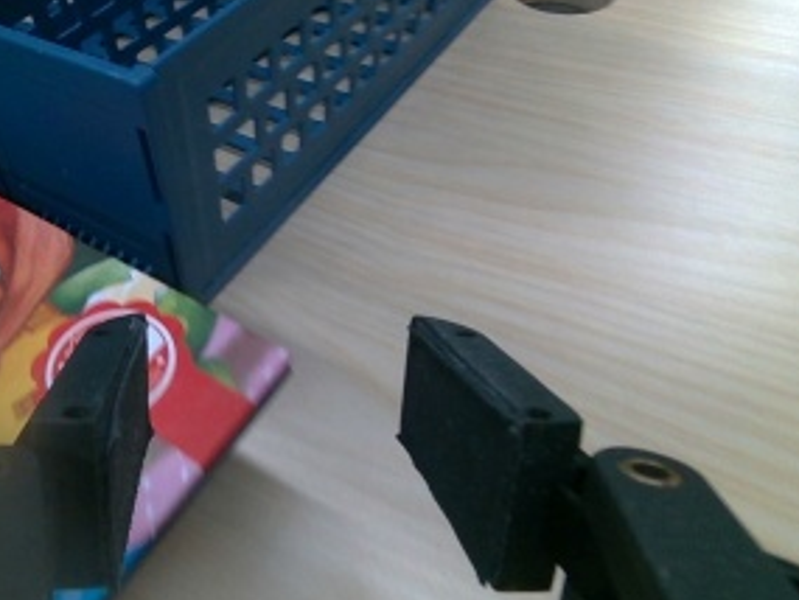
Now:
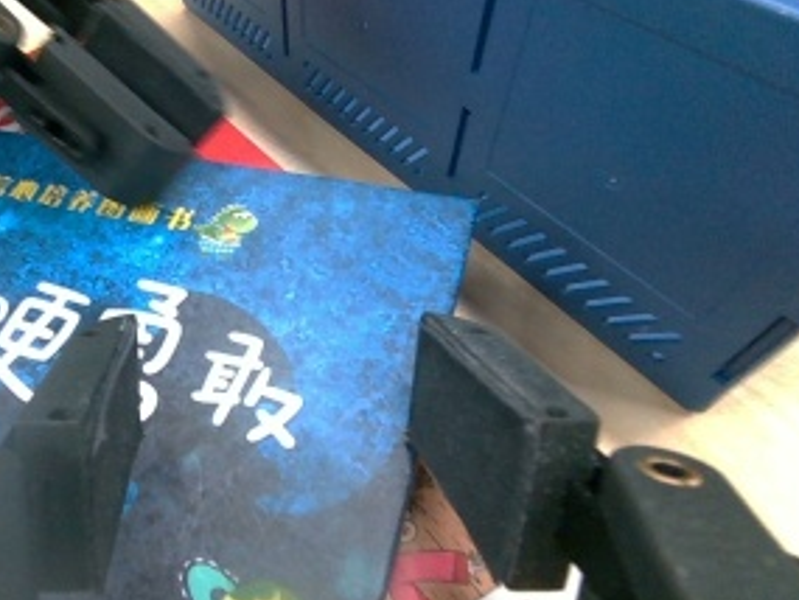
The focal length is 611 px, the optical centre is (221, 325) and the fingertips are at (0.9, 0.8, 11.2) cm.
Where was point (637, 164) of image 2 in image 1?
[68, 157]
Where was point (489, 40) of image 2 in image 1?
out of view
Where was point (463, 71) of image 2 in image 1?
out of view
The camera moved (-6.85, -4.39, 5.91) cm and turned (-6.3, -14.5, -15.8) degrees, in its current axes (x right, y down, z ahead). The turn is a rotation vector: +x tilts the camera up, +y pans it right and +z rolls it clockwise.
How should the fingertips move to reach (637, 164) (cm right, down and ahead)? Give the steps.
Same point in image 1: (68, 157)
Lens distortion: small
Corrected for the turn = (68, 157) rotated by (6.3, 14.5, 15.8) degrees = (282, 72)
Shift in x = 282 - 637 = -355 px
Pixels from centre = 282 - 221 = 61 px
Depth = (focal length · move right - pixels from centre · move ahead) / shift = (611 · (-6.85) - 61 · 5.91) / (-355) = (-4185.35 - 360.51) / (-355) = -4545.86 / (-355) = 12.8 cm
Right of the camera = (x - centre x) · depth / focal length = (637 - 221) · 12.8 / 611 = 8.7 cm
Down from the camera = (y - centre y) · depth / focal length = (164 - 325) · 12.8 / 611 = -3.4 cm
From the fingertips = (right, down, depth) - fingertips = (8.7, -3.4, 12.8) - (0.9, 0.8, 11.2) = (7.8, -4.2, 1.6) cm
Is that point where the fingertips would close? no
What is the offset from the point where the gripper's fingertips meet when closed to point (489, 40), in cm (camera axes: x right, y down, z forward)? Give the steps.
Same point in image 1: out of view, so can't triangulate
Depth ≈ 13.9 cm
Right of the camera ≈ 6.2 cm
Down from the camera ≈ -6.6 cm
From the fingertips = (right, down, depth) - fingertips = (6.2, -6.6, 13.9) - (0.9, 0.8, 11.2) = (5.3, -7.4, 2.7) cm
Is that point where the fingertips would close? no
